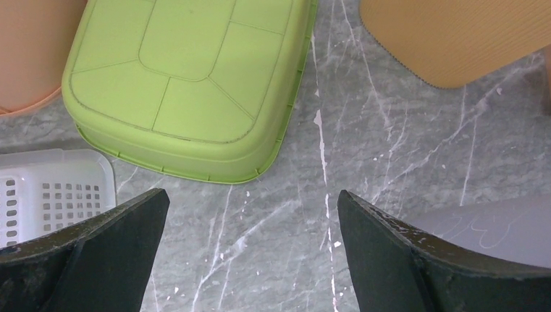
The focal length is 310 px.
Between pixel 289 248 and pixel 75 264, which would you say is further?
pixel 289 248

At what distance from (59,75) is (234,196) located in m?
0.272

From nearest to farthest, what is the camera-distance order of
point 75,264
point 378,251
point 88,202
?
point 75,264
point 378,251
point 88,202

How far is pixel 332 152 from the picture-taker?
1.370 ft

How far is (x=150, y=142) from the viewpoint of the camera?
0.328 metres

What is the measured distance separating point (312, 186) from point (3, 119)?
416 mm

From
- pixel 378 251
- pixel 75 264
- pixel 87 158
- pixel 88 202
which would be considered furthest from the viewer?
pixel 87 158

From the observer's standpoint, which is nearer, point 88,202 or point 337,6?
point 88,202

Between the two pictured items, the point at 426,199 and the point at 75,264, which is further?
the point at 426,199

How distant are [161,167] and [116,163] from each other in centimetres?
6.2

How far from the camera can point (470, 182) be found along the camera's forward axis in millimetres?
423

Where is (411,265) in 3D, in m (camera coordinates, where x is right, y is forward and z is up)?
(0.033, 0.076, -0.026)

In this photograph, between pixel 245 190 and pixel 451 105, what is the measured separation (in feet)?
1.013

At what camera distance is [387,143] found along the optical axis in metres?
0.425

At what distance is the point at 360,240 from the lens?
11.4cm

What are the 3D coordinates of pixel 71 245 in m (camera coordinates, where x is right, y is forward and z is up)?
(-0.053, 0.078, -0.023)

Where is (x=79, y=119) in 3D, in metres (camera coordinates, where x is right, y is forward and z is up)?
(-0.214, 0.332, 0.040)

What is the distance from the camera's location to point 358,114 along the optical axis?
1.408 feet

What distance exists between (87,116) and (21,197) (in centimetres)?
10.0

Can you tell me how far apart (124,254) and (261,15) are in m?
0.322

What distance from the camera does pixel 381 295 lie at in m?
0.095

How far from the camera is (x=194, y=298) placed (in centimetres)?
37.3

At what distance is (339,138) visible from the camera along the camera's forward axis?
1.383 feet
